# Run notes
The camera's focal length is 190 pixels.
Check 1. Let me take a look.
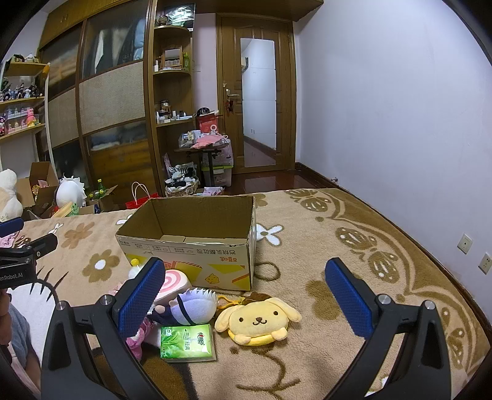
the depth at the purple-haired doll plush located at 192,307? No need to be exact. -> 22 centimetres.
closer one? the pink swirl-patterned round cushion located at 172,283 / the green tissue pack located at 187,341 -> The green tissue pack.
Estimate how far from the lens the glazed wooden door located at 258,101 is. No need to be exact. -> 197 centimetres.
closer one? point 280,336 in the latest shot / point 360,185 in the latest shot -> Point 280,336 in the latest shot.
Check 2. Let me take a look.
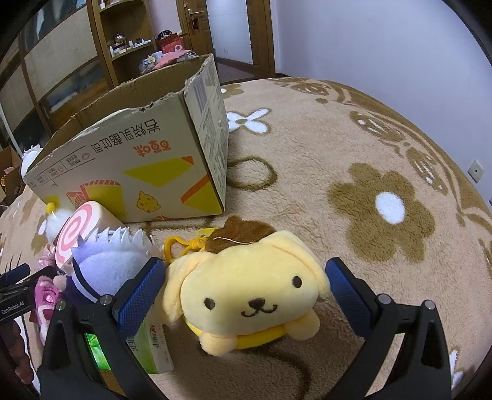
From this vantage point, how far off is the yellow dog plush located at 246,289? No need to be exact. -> 8 centimetres.
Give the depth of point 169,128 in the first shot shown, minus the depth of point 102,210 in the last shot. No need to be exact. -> 136 centimetres.
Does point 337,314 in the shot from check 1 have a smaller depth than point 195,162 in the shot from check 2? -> No.
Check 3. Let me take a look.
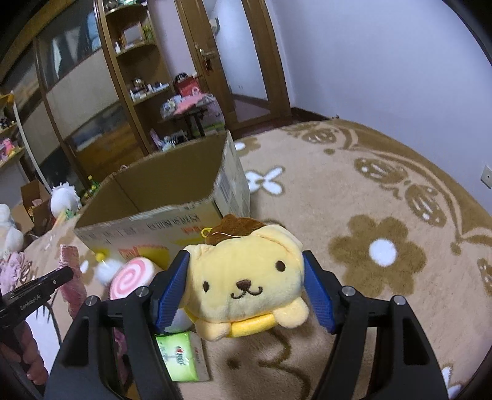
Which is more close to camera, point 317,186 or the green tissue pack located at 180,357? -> The green tissue pack located at 180,357.
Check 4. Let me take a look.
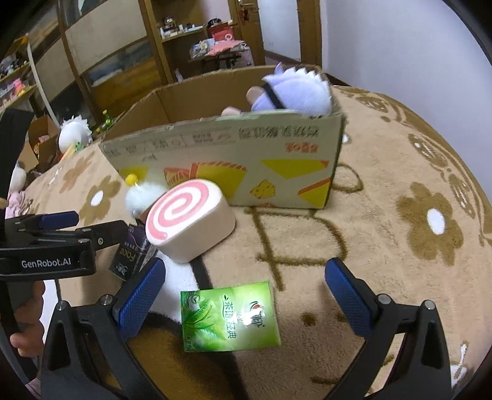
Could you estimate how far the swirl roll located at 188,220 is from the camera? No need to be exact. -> 15 centimetres.
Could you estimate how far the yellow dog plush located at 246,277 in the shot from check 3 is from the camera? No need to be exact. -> 10 centimetres.
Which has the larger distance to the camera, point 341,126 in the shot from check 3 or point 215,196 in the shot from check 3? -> Point 341,126 in the shot from check 3.
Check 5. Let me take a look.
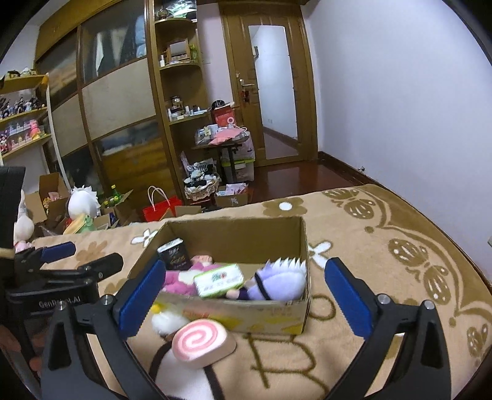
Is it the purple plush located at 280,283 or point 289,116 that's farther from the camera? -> Point 289,116.
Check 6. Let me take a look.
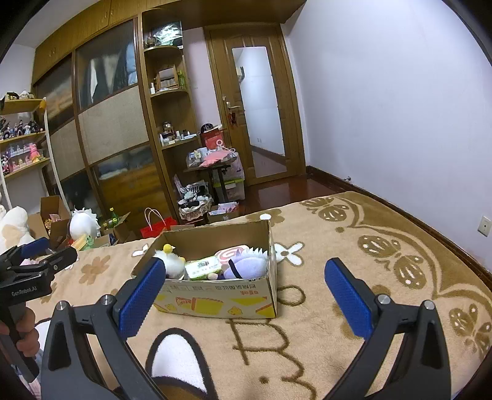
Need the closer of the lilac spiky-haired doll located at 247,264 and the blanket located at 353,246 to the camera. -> The lilac spiky-haired doll.
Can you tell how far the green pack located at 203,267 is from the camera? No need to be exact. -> 26 centimetres.
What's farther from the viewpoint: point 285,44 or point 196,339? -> Point 285,44.
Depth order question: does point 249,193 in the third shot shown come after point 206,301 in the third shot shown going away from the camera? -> Yes.
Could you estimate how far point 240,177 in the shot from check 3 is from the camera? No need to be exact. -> 26 centimetres.
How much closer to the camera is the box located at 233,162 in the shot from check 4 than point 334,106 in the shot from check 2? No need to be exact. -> 12 centimetres.
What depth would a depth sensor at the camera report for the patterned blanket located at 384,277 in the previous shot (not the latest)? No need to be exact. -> 25 centimetres.
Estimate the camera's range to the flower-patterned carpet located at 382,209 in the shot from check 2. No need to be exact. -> 15 centimetres.
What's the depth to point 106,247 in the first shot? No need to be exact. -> 41 centimetres.
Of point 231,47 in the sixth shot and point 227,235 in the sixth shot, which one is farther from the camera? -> Point 231,47 in the sixth shot.
